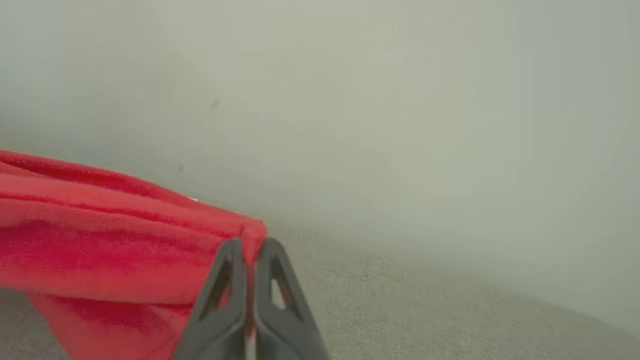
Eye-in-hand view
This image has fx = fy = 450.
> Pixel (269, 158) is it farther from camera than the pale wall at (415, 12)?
Yes.
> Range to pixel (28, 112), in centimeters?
48.5 centimeters, roughly.
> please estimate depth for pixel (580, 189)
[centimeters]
44.0 centimeters or so.
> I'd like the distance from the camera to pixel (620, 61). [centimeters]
Pixel (620, 61) sits about 37.3 centimeters away.
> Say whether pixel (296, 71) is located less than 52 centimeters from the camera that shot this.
Yes.
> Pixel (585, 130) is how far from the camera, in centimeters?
The camera is 40.8 centimeters from pixel (585, 130).
